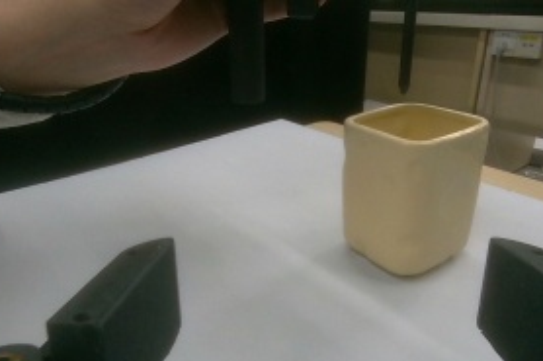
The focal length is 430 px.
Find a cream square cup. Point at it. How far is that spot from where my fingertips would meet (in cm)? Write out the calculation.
Where the fingertips would meet: pixel (323, 258), depth ≈ 11.2 cm
Cream square cup: pixel (417, 143), depth ≈ 26.8 cm
Ahead = object depth - fingertip depth = 26.8 - 11.2 = 15.6 cm
Right of the fingertips ≈ 7.1 cm
Down from the fingertips ≈ -6.4 cm
Straight-line distance = sqrt(ahead^2 + right^2 + down^2) = sqrt(15.6^2 + 7.1^2 + (-6.4)^2) = 18.3 cm
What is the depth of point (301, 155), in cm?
56.4
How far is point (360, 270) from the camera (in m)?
0.340
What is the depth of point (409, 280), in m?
0.325
